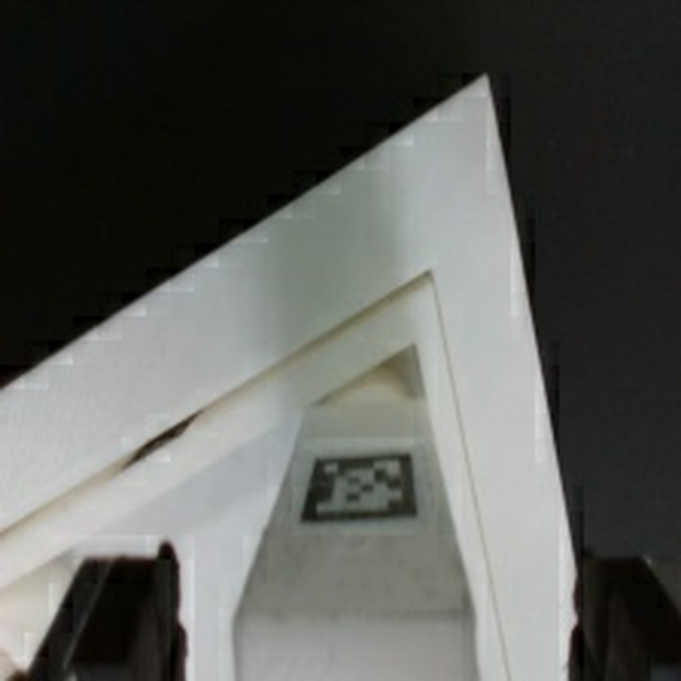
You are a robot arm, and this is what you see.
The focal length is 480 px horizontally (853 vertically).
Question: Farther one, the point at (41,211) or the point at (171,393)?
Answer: the point at (41,211)

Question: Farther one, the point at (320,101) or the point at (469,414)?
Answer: the point at (320,101)

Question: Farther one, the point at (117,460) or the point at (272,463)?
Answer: the point at (272,463)

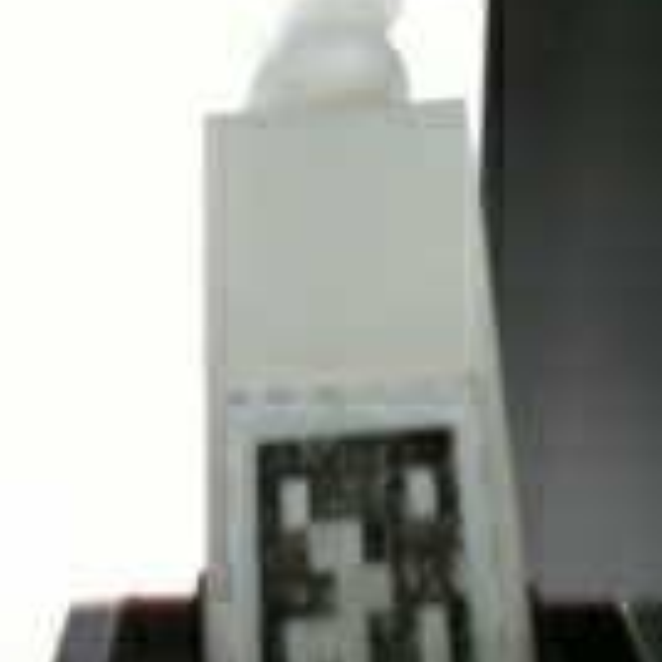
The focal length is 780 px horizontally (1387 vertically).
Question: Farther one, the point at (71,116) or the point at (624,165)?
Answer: the point at (624,165)

